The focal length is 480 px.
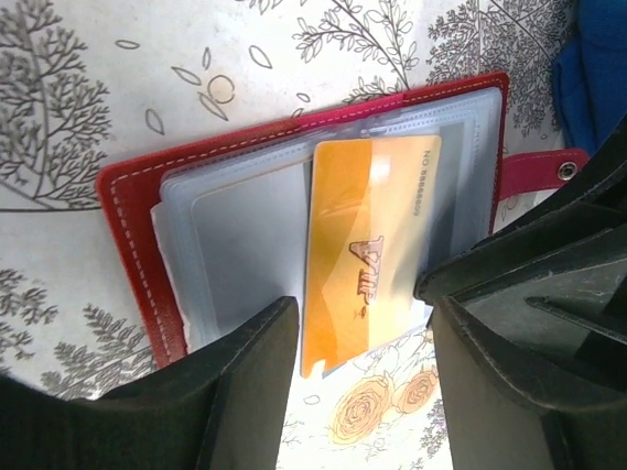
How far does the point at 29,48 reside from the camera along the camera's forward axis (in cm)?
10.5

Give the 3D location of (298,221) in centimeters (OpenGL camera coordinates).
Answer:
(-0.4, 0.4, -14.5)

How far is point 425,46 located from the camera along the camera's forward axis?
16.3cm

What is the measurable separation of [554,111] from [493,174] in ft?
0.196

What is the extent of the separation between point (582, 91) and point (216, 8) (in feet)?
0.586

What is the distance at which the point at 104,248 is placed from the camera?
0.128 meters

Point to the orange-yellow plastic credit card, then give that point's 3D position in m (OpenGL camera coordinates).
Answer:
[370, 236], at (0.020, 0.000, -0.164)

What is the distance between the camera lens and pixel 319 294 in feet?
0.529

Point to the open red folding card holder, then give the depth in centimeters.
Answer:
[128,225], 12.7 centimeters

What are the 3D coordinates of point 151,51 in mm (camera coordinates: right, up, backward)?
(-38, 43, -117)

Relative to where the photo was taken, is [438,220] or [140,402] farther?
[438,220]

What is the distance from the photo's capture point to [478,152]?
186 millimetres

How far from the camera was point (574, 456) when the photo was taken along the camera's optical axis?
4.8 centimetres

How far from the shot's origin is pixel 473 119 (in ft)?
0.580

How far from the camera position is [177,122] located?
127 millimetres

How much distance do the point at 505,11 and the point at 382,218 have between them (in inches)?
3.87

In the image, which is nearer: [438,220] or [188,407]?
[188,407]

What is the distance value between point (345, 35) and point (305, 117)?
0.090ft

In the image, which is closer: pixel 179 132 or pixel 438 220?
pixel 179 132
